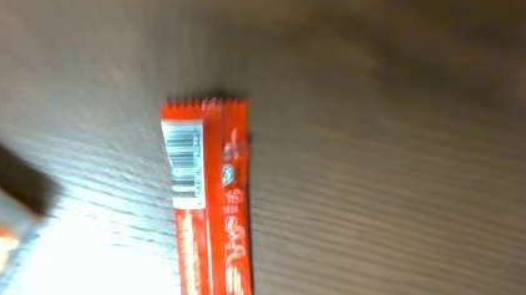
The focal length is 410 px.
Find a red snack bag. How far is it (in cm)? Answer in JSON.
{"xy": [205, 125], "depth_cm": 15.6}
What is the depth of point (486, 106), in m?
0.161
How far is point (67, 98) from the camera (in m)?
0.159
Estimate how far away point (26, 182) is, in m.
0.167
